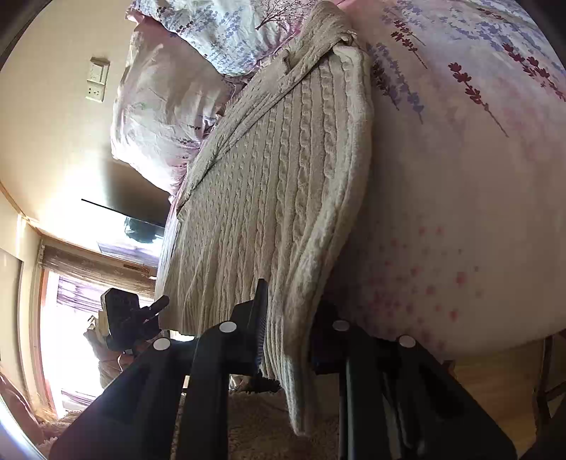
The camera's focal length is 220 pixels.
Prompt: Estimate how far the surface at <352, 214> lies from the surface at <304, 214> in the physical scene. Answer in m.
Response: 0.04 m.

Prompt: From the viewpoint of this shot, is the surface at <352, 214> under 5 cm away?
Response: No.

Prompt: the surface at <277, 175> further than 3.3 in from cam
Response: Yes.

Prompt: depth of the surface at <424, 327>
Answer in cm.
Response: 7 cm.

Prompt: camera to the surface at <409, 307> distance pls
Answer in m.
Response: 0.08 m.

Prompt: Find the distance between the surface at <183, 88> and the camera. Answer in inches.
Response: 15 in.

